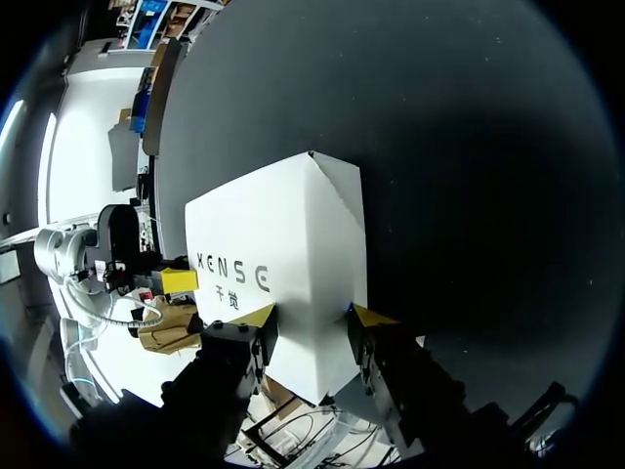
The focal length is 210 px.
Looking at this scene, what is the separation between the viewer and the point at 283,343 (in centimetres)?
10.9

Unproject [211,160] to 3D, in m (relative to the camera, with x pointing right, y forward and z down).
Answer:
(-0.134, 0.230, -0.096)

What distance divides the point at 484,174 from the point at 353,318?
9.7 centimetres

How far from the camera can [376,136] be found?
0.10m

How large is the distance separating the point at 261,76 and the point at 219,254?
17.1 cm

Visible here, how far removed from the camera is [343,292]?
0.337 ft

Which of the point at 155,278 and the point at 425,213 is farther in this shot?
the point at 155,278

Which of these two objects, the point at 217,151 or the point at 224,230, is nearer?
the point at 224,230

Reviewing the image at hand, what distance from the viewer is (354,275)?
107mm

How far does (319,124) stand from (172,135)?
49.6 cm

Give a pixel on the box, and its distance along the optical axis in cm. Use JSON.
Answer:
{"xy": [284, 245], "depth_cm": 10.0}

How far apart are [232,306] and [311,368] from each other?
0.08m

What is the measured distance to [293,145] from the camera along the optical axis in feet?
0.46

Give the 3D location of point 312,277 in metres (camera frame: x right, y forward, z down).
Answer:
(-0.001, 0.093, 0.019)

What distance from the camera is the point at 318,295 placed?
0.09 m

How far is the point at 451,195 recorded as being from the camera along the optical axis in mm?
82

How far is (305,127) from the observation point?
130 mm

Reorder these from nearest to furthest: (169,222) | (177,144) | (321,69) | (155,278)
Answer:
(321,69) < (155,278) < (177,144) < (169,222)
